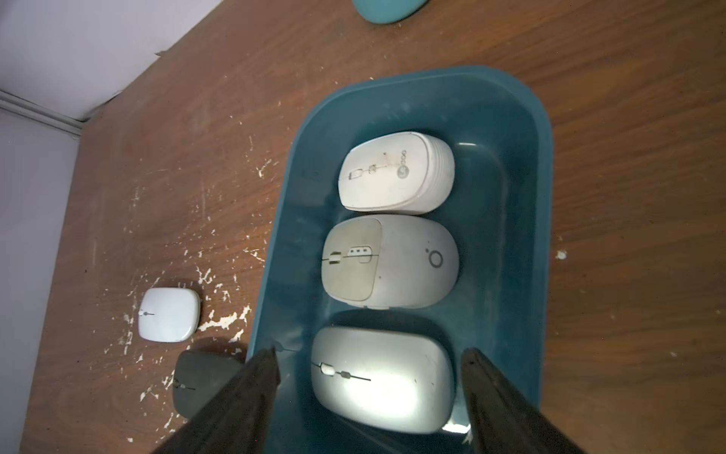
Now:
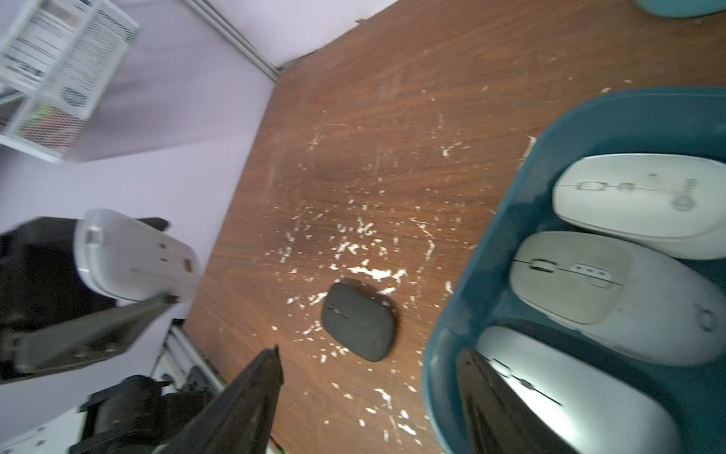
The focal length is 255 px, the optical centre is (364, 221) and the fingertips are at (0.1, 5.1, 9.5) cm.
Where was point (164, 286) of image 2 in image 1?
out of view
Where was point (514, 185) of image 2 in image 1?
[283, 194]
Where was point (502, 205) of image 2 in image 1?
[277, 214]
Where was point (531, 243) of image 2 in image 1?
[328, 240]
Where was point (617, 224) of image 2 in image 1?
[375, 201]
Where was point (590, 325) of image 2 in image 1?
[367, 299]
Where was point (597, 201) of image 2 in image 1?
[361, 186]
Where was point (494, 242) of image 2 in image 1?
[285, 252]
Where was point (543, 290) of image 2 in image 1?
[337, 281]
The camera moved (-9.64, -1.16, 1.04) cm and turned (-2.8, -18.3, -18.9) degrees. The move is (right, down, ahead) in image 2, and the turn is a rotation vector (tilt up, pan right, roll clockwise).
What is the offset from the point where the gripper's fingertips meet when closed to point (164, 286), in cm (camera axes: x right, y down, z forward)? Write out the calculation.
Match in image 1: out of view, so can't triangulate
Depth by eye ≈ 18.4 cm
Right of the camera ≈ -14.5 cm
Down from the camera ≈ 4.5 cm
From the fingertips = (right, down, depth) − fingertips = (-14.5, 4.5, 18.4) − (0.1, 5.1, 9.5) = (-14.6, -0.6, 8.9) cm
Between the fingers? no
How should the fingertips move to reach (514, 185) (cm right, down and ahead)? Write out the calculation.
Match in image 1: (283, 194)
Lens distortion: small
Corrected for the turn = (283, 194) rotated by (2.8, 18.3, 18.9) degrees = (380, 172)
Parallax in x = 380 − 514 = -134 px
Pixels from centre = 380 − 364 = 16 px
Depth = (focal length × move right − pixels from centre × move ahead) ÷ parallax = (255 × (-9.64) − 16 × 1.04) ÷ (-134) = (-2458.2 − 16.64) ÷ (-134) = -2474.84 ÷ (-134) = 18.5 cm
Right of the camera ≈ 10.9 cm
Down from the camera ≈ -2.4 cm
From the fingertips = (right, down, depth) − fingertips = (10.9, -2.4, 18.5) − (0.1, 5.1, 9.5) = (10.8, -7.5, 9.0) cm
Between the fingers? no
